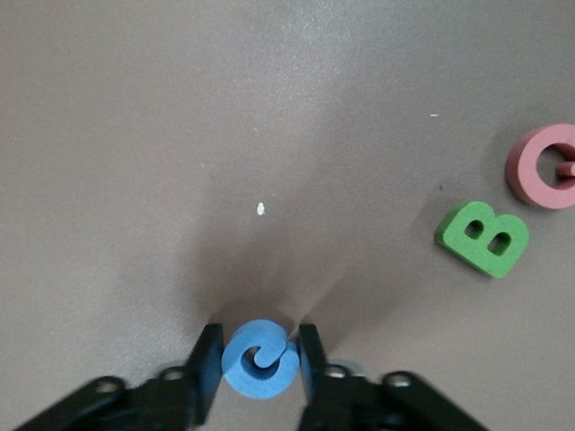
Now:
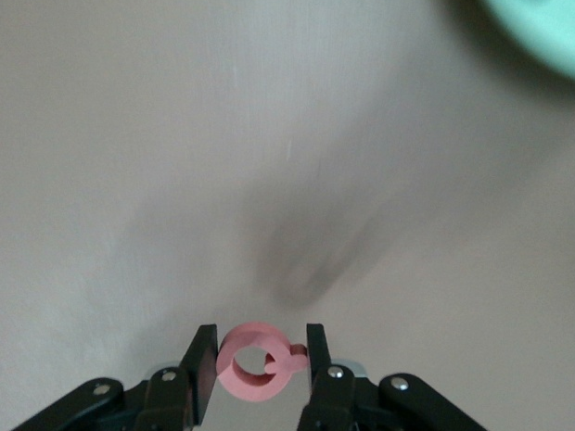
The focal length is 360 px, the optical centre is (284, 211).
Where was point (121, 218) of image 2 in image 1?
out of view
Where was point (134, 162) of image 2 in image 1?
out of view
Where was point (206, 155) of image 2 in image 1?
out of view
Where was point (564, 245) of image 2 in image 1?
out of view
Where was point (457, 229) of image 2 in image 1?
out of view
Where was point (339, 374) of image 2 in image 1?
on the gripper
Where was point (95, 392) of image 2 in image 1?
on the gripper
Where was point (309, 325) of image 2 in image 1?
on the gripper
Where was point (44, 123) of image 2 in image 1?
out of view
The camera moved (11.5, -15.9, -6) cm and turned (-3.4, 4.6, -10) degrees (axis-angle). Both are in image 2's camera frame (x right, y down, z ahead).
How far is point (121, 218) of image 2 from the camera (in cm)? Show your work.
Same point in image 1: out of view, so can't triangulate
Depth by eye ≈ 18.8 cm
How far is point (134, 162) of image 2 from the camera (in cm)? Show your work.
Same point in image 1: out of view, so can't triangulate
Depth by eye ≈ 18.4 cm
